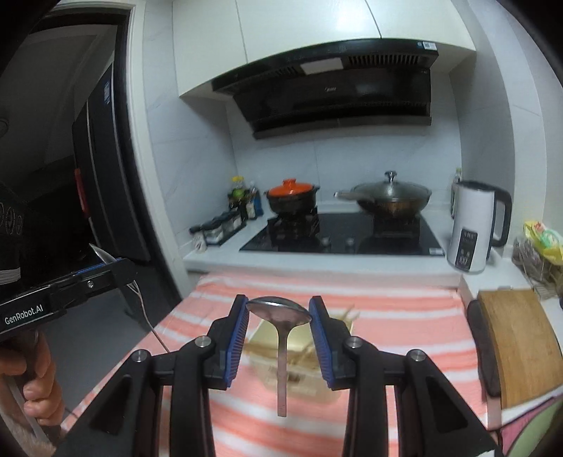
Can you tell me which is farther away, the spot at pixel x=222, y=232 or the spot at pixel x=176, y=335?
Options: the spot at pixel x=222, y=232 | the spot at pixel x=176, y=335

the spot at pixel x=222, y=232

In this image, is the spot at pixel x=354, y=207 over 0.8 metres away from the camera?
Options: No | Yes

Yes

Does the gap between the lens and the spot at pixel x=230, y=62 exceed 0.4 metres?
Options: Yes | No

Yes

